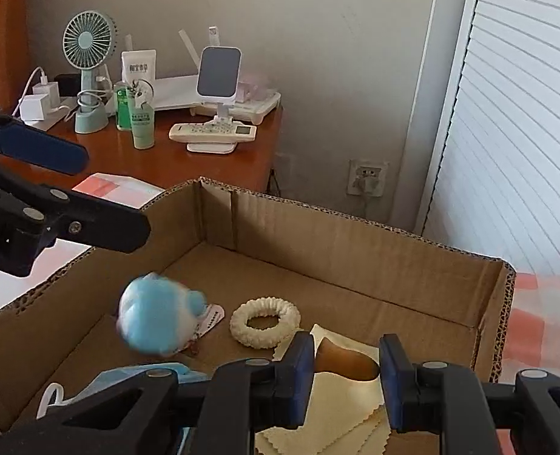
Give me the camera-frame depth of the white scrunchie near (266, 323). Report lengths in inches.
approximately 12.1 inches
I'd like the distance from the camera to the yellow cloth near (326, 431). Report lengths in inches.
approximately 8.8 inches
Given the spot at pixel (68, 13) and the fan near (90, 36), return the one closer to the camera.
the fan near (90, 36)
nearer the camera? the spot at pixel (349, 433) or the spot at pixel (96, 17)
the spot at pixel (349, 433)
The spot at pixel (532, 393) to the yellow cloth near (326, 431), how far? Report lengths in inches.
approximately 6.7 inches
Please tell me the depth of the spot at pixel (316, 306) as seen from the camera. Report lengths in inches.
approximately 12.9 inches
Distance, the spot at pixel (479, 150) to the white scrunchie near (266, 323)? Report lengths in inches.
approximately 21.1 inches
